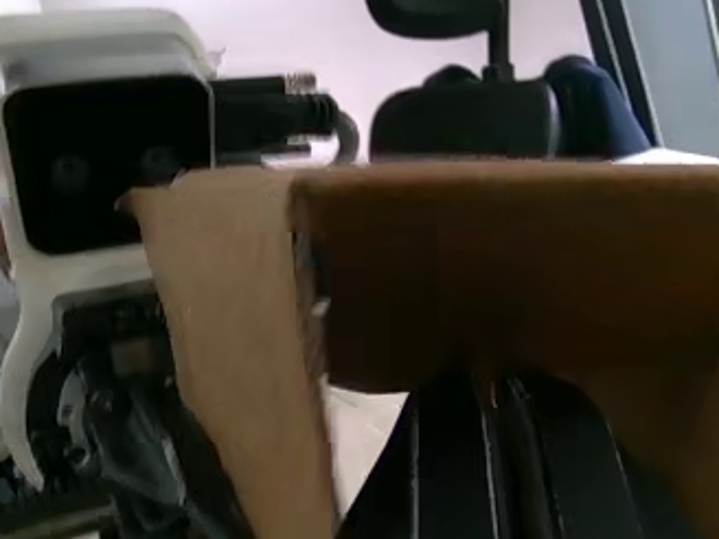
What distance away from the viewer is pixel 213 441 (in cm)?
13.6

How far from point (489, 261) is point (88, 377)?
0.391ft

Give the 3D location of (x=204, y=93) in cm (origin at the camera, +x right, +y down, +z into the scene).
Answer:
(-3.2, -3.6, 18.5)

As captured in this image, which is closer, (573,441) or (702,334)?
(573,441)

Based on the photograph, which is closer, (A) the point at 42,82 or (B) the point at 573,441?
(B) the point at 573,441

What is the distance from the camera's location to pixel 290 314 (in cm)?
7.5

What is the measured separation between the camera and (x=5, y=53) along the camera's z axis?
0.558 feet

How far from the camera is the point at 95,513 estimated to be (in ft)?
0.581

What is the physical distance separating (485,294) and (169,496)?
0.070m

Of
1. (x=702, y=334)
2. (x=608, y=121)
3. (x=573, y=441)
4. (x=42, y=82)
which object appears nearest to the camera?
(x=573, y=441)

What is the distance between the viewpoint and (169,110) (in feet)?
0.602

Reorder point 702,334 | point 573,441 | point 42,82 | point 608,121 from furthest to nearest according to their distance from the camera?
point 608,121
point 42,82
point 702,334
point 573,441

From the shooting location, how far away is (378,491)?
0.225 feet

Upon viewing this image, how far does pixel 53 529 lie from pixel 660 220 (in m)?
0.142

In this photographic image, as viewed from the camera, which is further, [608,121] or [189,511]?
[608,121]

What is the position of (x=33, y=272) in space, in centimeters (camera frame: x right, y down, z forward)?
(-6.8, 0.1, 18.7)

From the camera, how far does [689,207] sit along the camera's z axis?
8.3cm

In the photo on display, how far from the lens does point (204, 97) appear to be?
18.5 centimetres

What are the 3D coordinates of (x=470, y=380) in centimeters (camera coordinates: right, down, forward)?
(1.1, 1.1, 8.4)

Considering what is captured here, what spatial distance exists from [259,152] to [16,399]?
0.256 ft

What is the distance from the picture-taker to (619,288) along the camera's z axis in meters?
0.091

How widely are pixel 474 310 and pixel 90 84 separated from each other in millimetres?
113
